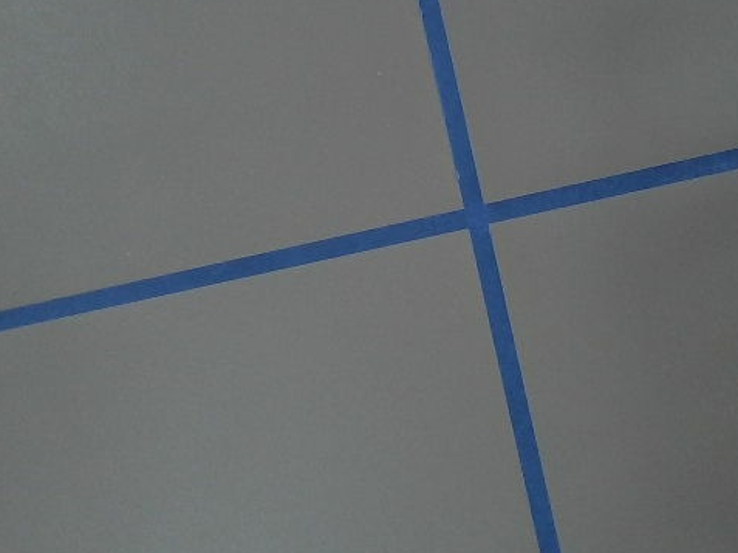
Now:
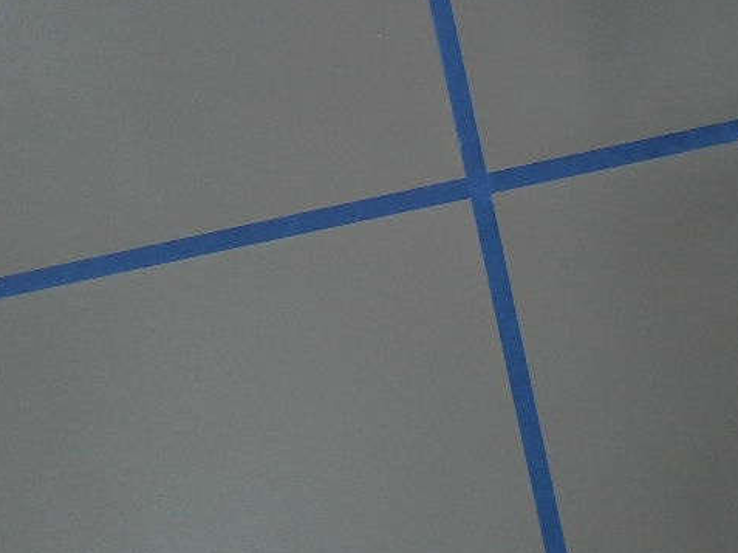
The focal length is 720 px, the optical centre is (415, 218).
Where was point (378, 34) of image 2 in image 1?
[377, 72]
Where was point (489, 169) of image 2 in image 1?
[487, 201]
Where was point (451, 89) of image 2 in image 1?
[448, 123]
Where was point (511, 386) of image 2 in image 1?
[509, 412]
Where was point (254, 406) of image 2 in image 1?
[260, 432]
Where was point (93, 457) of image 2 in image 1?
[105, 482]
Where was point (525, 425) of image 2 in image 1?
[523, 449]
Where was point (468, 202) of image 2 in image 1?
[465, 232]
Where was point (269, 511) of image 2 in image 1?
[275, 535]
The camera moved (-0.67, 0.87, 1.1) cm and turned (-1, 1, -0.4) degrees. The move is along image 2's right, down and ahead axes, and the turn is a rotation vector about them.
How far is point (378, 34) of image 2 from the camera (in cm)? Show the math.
Same point in image 1: (377, 72)
Lens distortion: small
Without the rotation = (377, 72) rotated by (1, -1, 0.4) degrees = (365, 58)
Parallax in y = 58 − 34 = 24 px
Pixels from centre = 58 − 218 = -160 px
Depth = (focal length × move down − pixels from centre × move ahead) ÷ parallax = (720 × 0.87 − (-160) × 1.1) ÷ 24 = (626.4 − (-176)) ÷ 24 = 802.4 ÷ 24 = 33.4 cm
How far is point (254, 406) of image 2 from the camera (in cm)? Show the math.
Same point in image 1: (260, 432)
Lens distortion: small
Without the rotation = (260, 432) rotated by (1, -1, 0.4) degrees = (246, 418)
Parallax in y = 418 − 406 = 12 px
Pixels from centre = 418 − 218 = 200 px
Depth = (focal length × move down − pixels from centre × move ahead) ÷ parallax = (720 × 0.87 − 200 × 1.1) ÷ 12 = (626.4 − 220) ÷ 12 = 406.4 ÷ 12 = 33.9 cm
